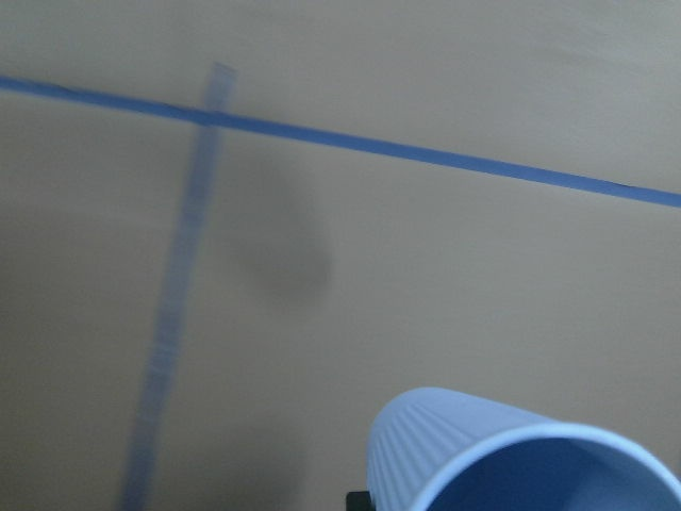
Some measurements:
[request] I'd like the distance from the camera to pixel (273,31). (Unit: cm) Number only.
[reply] 34.5
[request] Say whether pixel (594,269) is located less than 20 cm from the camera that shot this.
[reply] No.
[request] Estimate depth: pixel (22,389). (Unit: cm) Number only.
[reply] 34.2
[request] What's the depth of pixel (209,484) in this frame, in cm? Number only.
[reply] 35.1
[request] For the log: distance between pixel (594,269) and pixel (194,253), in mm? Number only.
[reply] 289
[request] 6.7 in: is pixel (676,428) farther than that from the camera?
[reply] Yes.
